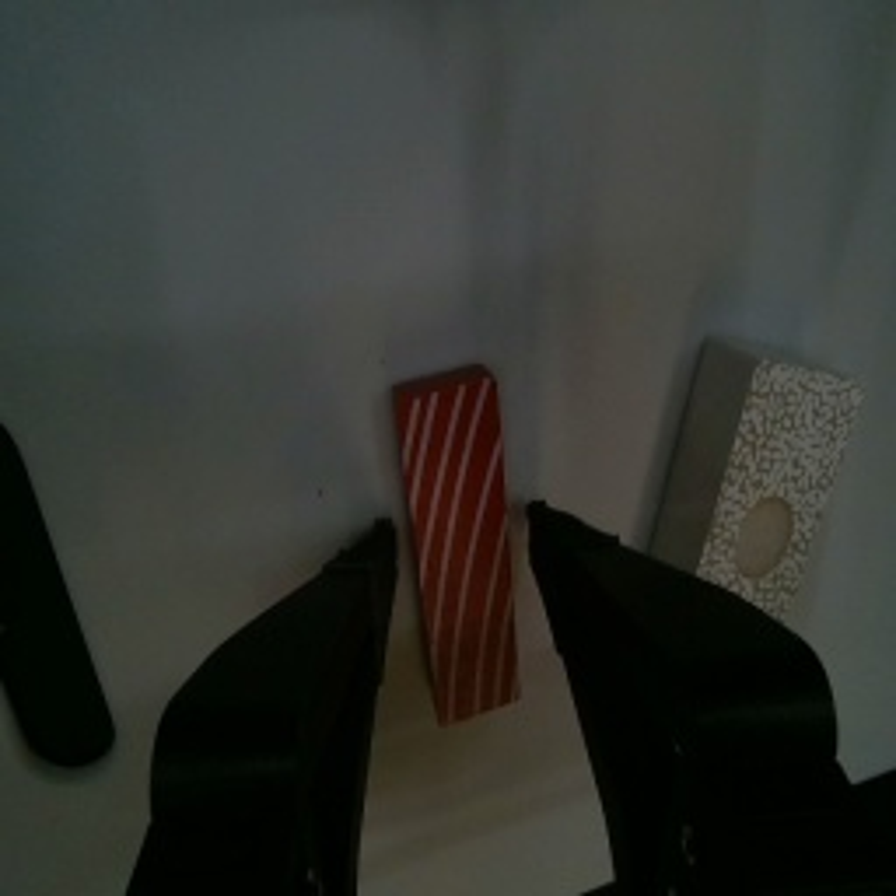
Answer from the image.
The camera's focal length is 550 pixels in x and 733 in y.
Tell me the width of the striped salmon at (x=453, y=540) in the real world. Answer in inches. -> 0.9 in or so.
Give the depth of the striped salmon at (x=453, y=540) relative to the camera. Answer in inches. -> I'd estimate 5.3 in.
